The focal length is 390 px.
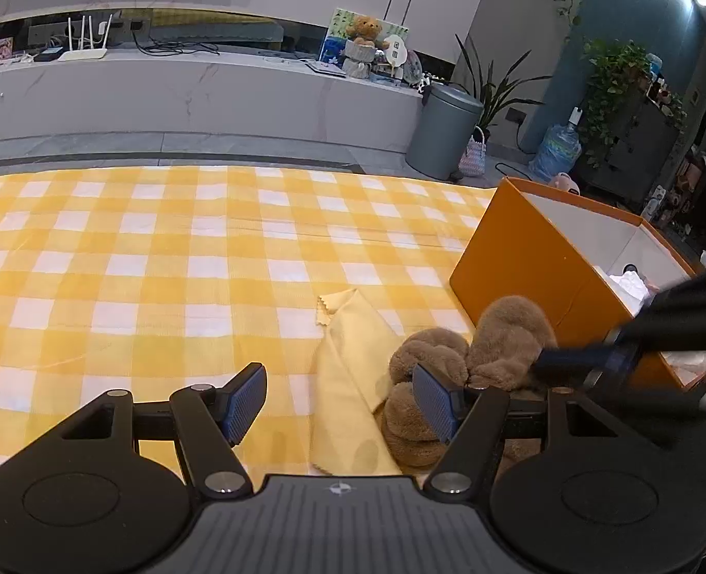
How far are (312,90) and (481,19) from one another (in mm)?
1039

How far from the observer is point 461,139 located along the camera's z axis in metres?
1.513

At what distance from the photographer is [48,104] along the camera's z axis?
0.975 metres

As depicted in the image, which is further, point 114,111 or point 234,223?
point 114,111

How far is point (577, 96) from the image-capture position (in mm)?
2052

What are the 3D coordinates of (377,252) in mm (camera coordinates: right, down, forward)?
(23, -32, 356)

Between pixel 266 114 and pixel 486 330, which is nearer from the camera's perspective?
pixel 486 330

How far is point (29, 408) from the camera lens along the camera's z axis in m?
0.150

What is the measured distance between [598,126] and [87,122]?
2.884m

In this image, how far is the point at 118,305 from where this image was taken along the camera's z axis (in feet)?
0.733

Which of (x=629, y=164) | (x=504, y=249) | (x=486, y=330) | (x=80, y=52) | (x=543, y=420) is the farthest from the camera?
(x=629, y=164)

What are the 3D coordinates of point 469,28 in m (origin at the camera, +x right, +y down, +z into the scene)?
(0.609, -1.310, 1.583)

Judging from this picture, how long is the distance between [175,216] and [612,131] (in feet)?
9.157

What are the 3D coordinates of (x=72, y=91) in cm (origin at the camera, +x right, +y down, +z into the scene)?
(-102.1, -71.1, 99.3)

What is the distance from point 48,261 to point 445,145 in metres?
1.557

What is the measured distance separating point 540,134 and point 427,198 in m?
2.312

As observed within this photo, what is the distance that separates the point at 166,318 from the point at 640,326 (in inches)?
10.72

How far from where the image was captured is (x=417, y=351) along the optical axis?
21.8 centimetres

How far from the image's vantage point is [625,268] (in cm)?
41.3

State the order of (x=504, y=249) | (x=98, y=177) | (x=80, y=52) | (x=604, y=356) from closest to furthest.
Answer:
(x=604, y=356), (x=504, y=249), (x=98, y=177), (x=80, y=52)

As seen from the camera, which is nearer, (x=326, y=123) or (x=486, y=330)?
(x=486, y=330)

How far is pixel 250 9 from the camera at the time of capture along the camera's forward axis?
1247 mm

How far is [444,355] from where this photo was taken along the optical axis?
210mm
